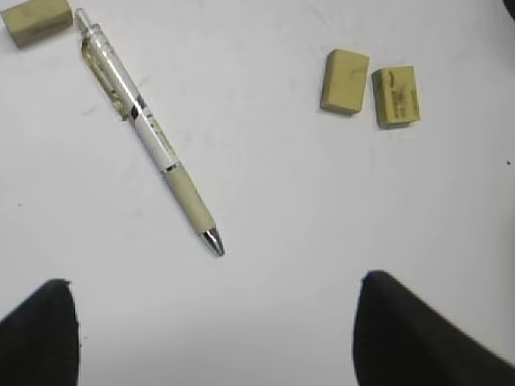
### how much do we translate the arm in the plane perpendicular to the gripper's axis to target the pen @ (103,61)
left by 5.7 centimeters, then up by 1.6 centimeters

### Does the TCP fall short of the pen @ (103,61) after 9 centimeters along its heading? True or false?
true

